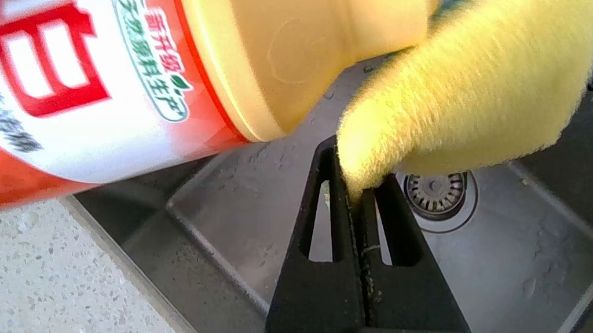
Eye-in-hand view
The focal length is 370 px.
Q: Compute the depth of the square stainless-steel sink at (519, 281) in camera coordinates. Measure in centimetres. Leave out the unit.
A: 47.5
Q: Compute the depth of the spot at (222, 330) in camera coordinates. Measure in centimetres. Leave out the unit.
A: 41.6
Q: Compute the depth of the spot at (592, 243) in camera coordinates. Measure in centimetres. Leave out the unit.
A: 48.6
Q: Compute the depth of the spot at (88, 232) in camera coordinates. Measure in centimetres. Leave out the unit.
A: 26.7
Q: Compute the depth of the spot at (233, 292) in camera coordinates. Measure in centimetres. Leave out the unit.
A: 44.2
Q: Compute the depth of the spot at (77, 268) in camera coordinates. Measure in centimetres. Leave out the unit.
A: 26.0
